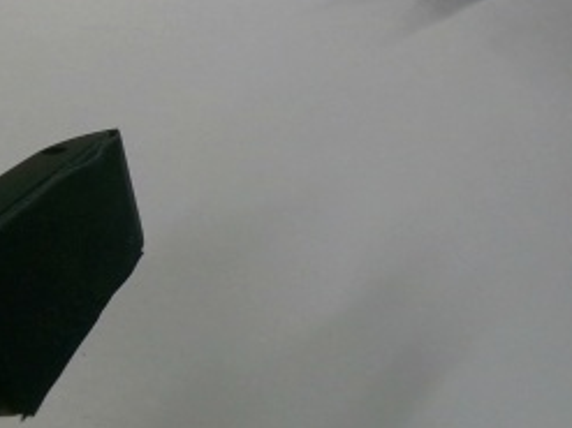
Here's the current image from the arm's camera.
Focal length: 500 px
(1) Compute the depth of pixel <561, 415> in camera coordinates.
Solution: That's 172 mm.
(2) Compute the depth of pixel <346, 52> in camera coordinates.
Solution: That's 312 mm.
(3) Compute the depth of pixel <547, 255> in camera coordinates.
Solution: That's 213 mm.
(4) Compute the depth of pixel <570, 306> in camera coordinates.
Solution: That's 197 mm.
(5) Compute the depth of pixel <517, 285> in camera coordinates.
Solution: That's 204 mm.
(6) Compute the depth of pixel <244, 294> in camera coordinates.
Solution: That's 210 mm.
